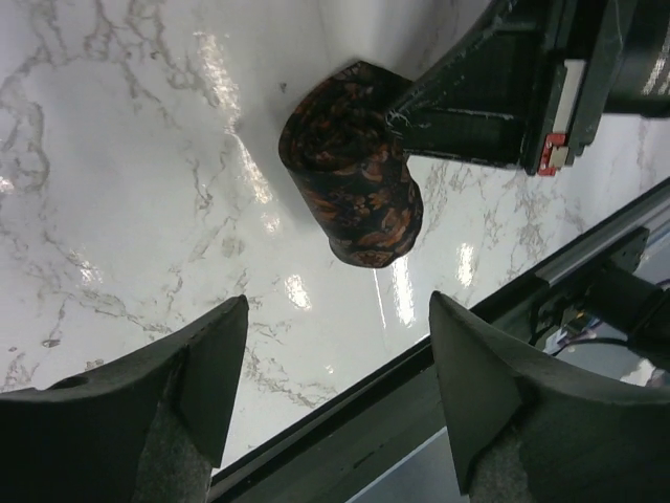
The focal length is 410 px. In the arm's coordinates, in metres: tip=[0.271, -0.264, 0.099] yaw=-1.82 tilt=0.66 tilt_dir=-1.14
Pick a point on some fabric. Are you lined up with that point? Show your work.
Fabric: pixel (340, 154)
Spot straight below the gripper: (250, 220)
Offset right in the picture ≈ 0.027 m
Offset up in the picture ≈ 0.042 m
Picture right, in the arm's axes = (cos(yaw), sin(yaw)) = (cos(-1.82), sin(-1.82)) = (-0.247, -0.969)
Picture up, in the arm's axes = (-sin(yaw), cos(yaw)) = (0.969, -0.247)
Move = offset right · picture right + offset up · picture up = 0.027 · (-0.247, -0.969) + 0.042 · (0.969, -0.247) = (0.034, -0.037) m
Target = tip + move = (0.271, -0.264) + (0.034, -0.037) = (0.305, -0.301) m
Distance to move = √(0.034² + (-0.037)²) = 0.050 m
Lined up (within 0.02 m)? 0.050 ≥ 0.02, so no
